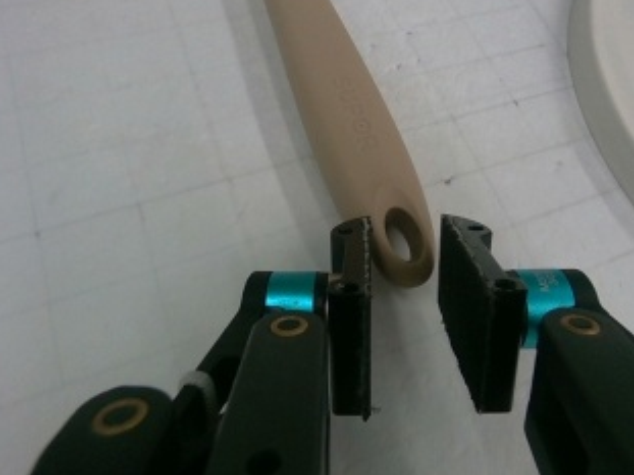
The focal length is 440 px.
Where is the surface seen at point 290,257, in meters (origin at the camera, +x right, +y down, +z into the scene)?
(-0.006, 0.005, 0.114)

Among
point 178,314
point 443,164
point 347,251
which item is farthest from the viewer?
point 443,164

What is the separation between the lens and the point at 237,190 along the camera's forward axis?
0.120 m

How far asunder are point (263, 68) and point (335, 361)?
0.098m

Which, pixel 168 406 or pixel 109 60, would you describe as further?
pixel 109 60

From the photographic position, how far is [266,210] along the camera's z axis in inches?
4.67

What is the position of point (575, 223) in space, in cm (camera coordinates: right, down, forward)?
(7.6, -0.4, 12.3)

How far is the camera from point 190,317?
0.351ft

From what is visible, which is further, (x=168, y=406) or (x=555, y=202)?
(x=555, y=202)

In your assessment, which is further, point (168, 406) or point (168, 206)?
point (168, 206)

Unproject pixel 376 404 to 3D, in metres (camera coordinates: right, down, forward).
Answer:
(0.014, 0.039, 0.101)

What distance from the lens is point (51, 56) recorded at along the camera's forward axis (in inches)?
5.30

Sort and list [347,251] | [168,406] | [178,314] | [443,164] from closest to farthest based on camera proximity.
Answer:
[168,406] < [347,251] < [178,314] < [443,164]

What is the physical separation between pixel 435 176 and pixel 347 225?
0.048 meters

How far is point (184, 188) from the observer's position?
0.120 m

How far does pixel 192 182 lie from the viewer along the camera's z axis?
121mm

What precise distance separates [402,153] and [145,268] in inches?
2.66

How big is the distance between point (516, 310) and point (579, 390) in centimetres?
1.7

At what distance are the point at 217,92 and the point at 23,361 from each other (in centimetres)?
8.3

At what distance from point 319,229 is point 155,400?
69 millimetres

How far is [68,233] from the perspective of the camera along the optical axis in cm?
11.4

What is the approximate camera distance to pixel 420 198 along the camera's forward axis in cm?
9.9

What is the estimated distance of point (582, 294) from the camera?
7.0cm
